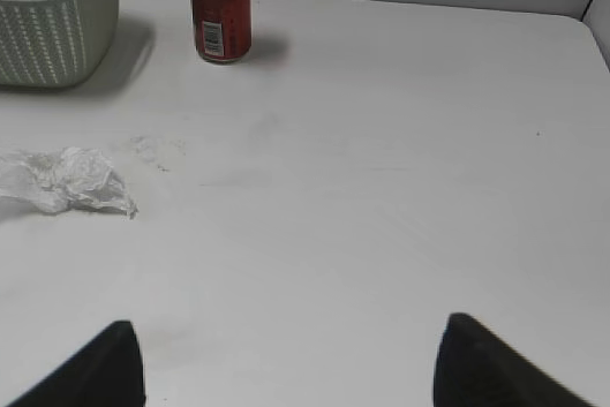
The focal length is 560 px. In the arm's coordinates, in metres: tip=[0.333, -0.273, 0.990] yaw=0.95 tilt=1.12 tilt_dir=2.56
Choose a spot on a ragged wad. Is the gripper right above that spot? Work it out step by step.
Ragged wad: pixel (55, 181)
Spot straight below the gripper: below the picture
Error right in the picture ~ -0.183 m
Error up in the picture ~ 0.251 m
Picture right, in the arm's axes = (cos(yaw), sin(yaw)) = (cos(0.95), sin(0.95)) = (0.582, 0.813)
Picture up, in the arm's axes = (-sin(yaw), cos(yaw)) = (-0.813, 0.582)
Move = error right * picture right + error up * picture up = -0.183 * (0.582, 0.813) + 0.251 * (-0.813, 0.582) = (-0.311, -0.003) m
Goal = tip + move = (0.333, -0.273) + (-0.311, -0.003) = (0.022, -0.276) m
Distance to move = sqrt((-0.311)**2 + (-0.003)**2) = 0.311 m
Lined up (within 0.02 m)? 0.311 >= 0.02, so no
